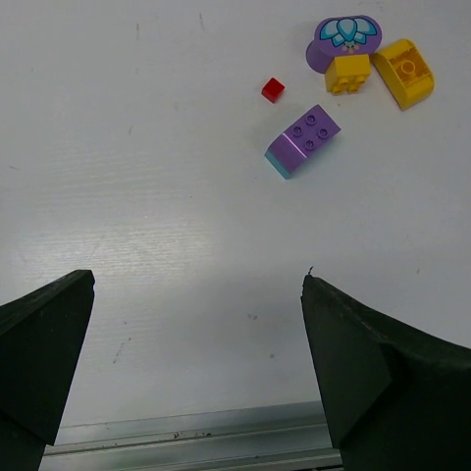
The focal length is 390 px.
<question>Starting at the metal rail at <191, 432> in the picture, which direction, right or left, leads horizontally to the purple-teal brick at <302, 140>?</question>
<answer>Right</answer>
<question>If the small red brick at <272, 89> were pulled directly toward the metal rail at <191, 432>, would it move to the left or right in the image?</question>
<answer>Left</answer>
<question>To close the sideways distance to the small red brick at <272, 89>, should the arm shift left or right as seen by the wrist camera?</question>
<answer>Right</answer>
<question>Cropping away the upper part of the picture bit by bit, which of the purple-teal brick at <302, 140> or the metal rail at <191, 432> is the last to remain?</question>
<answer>The metal rail</answer>
